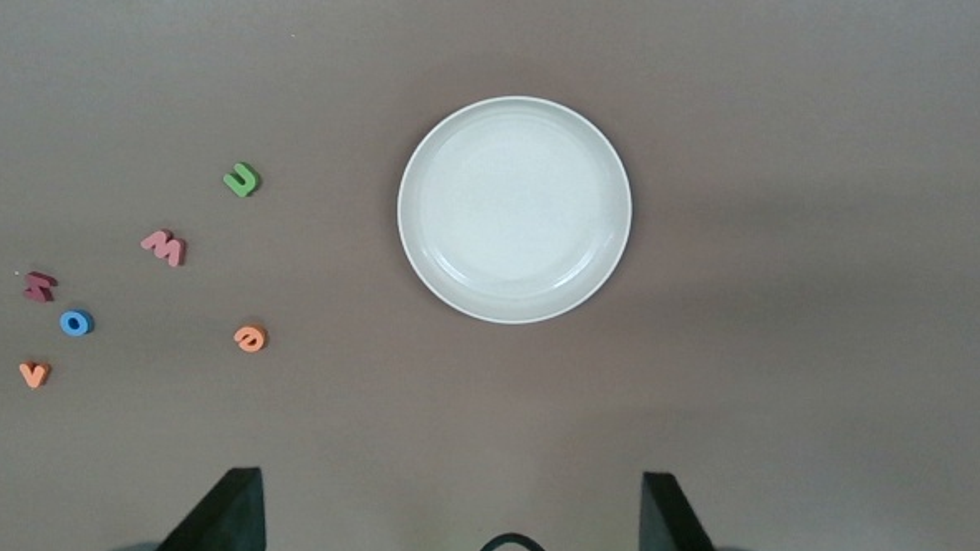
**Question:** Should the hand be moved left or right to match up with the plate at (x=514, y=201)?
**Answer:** right

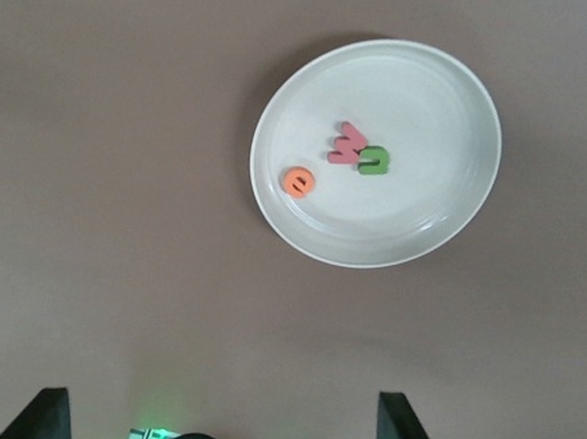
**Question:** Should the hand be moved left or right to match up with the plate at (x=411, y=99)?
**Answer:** right

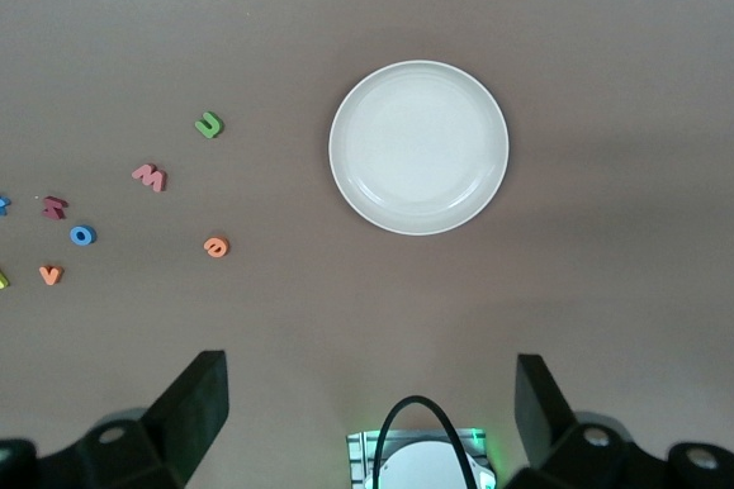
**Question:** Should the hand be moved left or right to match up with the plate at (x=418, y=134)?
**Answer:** right

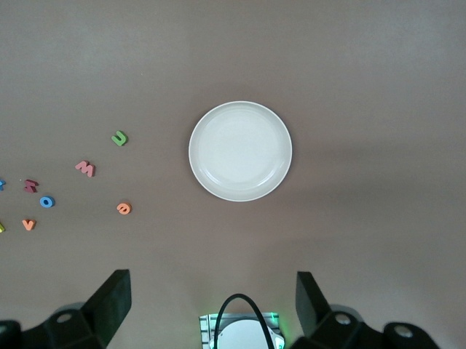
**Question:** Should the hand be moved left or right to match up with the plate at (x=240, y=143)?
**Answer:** right

